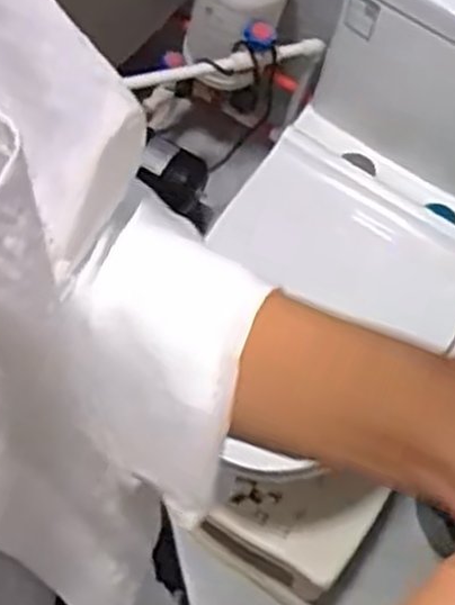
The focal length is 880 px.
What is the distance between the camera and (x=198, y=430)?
0.35 metres

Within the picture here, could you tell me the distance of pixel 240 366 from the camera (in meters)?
0.34

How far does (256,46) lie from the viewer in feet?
4.48

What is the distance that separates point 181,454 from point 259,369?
51 millimetres

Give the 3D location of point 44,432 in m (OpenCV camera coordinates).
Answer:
(-0.066, 0.045, 0.332)

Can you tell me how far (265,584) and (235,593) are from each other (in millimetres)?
47

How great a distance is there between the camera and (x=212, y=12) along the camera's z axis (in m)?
1.37

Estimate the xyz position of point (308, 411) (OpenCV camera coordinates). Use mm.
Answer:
(29, 38, 324)

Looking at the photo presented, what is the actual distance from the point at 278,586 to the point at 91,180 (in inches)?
47.59

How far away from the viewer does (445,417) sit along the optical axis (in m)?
0.28

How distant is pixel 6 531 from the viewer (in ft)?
1.19

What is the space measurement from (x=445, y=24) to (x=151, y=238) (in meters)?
0.82

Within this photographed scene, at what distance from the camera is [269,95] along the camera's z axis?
1658 mm

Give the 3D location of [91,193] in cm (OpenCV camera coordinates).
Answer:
(-5.5, -4.4, 35.7)

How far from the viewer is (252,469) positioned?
1.11m

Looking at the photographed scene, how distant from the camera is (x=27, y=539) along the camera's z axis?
1.224 feet
